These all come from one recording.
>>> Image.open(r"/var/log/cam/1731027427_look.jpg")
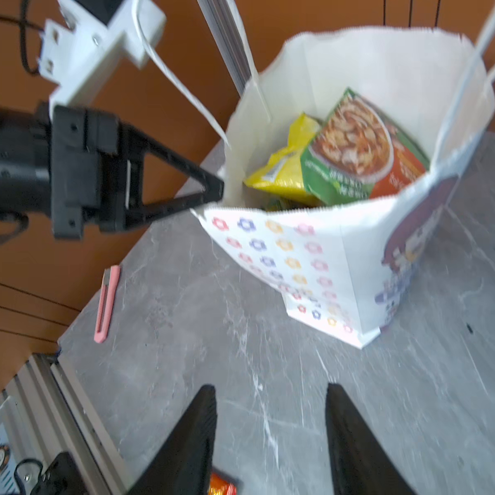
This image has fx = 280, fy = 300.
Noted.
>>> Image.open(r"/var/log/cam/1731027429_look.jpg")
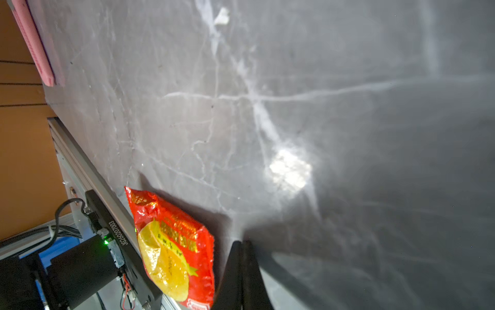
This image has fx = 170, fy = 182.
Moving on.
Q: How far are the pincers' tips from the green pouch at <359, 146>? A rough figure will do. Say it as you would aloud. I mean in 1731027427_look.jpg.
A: Twenty-one centimetres.
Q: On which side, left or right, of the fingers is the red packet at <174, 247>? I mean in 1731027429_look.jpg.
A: Left.
